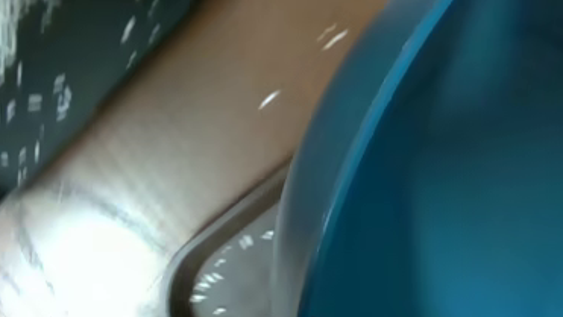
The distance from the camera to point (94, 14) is 23.8 centimeters.
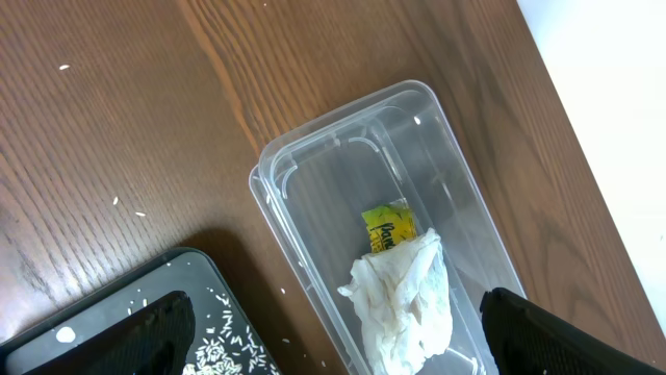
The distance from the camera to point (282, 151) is 31.0 centimeters.
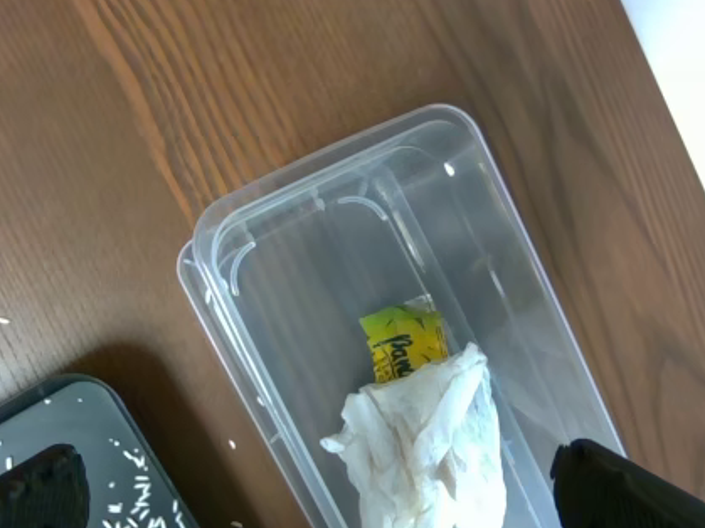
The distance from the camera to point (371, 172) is 33.5 centimeters.
